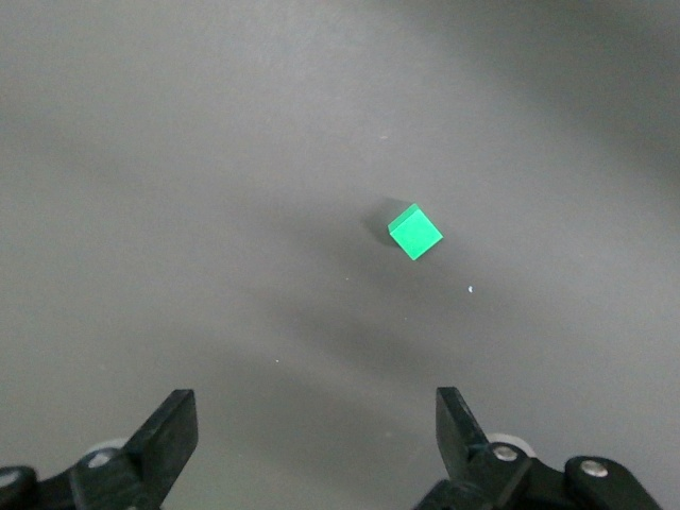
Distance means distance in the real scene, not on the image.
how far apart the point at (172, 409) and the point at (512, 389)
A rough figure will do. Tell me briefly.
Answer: 422mm or so.
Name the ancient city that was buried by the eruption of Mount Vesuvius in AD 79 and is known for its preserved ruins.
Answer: The city was Pompeii, in what is now Italy.
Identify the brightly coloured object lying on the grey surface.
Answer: It is a small green cube.
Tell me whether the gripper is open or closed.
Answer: Open
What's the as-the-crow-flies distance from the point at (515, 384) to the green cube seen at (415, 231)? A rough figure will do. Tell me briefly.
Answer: Roughly 222mm in a straight line.
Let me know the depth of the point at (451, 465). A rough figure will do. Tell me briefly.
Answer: Depth: 132mm.
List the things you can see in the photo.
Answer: Green cube, black gripper fingers, grey surface
